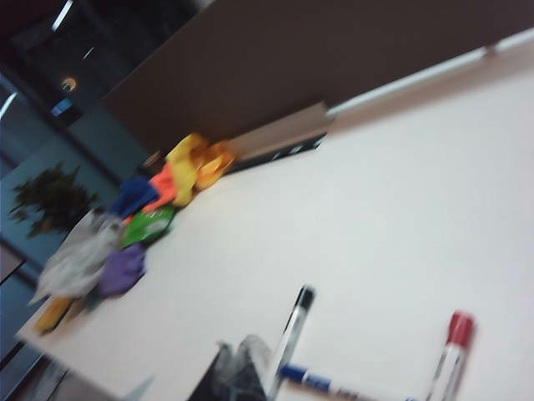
If the wrist camera were aimed at the red cap at pixel (460,327), which way should it pan to aim at the black cap at pixel (306,294), right or left? left
Gripper yanks the black cap at pixel (306,294) sideways, camera view: which way does it go, left or right? left
For someone behind the camera facing the same way, is the red cap at pixel (460,327) on their right-hand side? yes
When rendering a z-buffer whose values increase with distance from the camera, which has the smaller value, the black cap at pixel (306,294) or the red cap at pixel (460,327)? the red cap
Towing the black cap at pixel (306,294) and the red cap at pixel (460,327) away from the lens together, is the black cap at pixel (306,294) the trailing one? no
